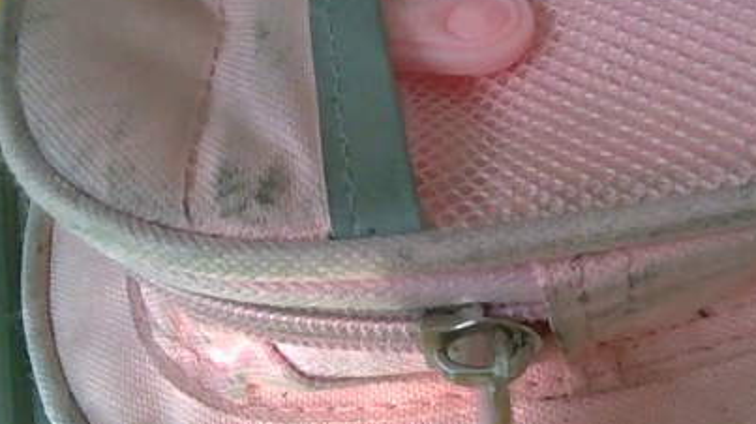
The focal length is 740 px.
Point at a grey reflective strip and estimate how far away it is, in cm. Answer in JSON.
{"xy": [362, 134], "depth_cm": 8.5}
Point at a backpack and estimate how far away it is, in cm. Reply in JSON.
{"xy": [591, 203], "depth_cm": 8.0}
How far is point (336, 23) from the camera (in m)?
0.096
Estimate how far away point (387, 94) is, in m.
0.087
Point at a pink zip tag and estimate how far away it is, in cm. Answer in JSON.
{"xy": [471, 30], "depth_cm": 9.4}
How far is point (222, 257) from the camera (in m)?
0.079
